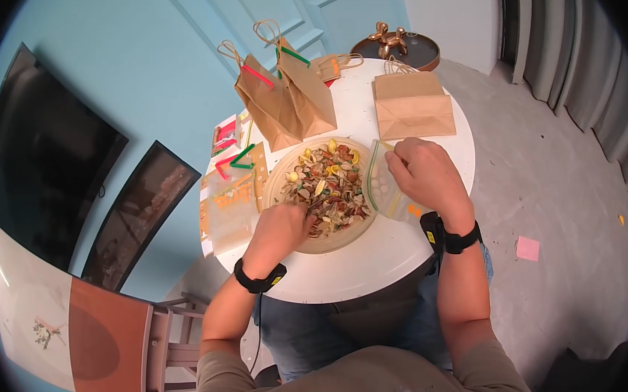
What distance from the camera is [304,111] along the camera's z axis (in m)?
0.59

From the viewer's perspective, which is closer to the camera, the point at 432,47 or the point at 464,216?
the point at 464,216

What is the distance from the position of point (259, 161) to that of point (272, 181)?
0.15 meters

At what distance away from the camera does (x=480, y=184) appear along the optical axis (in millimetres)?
921

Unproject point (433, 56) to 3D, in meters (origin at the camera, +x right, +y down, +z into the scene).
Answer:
(0.658, -0.768, 0.937)

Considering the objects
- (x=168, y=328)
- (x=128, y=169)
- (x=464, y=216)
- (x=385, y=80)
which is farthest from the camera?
(x=128, y=169)

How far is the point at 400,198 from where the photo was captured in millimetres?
323

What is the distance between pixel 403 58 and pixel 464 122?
75.0 cm

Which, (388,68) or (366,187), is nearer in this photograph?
(366,187)

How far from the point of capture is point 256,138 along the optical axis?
2.557 feet

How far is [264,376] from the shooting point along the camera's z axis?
0.55 metres

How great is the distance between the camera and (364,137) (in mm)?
587

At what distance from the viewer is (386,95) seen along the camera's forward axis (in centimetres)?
58.5

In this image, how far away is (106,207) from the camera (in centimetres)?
83.6

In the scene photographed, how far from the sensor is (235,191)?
26.41 inches

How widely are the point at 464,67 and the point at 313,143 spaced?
1.64 m

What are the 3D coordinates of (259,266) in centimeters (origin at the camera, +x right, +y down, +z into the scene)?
(-9.3, 12.0, 36.5)

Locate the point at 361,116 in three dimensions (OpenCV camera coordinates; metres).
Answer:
(0.139, -0.236, 0.630)

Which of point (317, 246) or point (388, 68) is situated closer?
point (317, 246)

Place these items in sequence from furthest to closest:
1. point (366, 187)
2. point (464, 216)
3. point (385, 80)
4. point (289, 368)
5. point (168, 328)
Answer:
1. point (168, 328)
2. point (385, 80)
3. point (289, 368)
4. point (366, 187)
5. point (464, 216)

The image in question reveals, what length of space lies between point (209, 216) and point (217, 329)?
0.40 meters

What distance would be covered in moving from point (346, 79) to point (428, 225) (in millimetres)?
628

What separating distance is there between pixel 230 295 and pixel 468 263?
401 millimetres
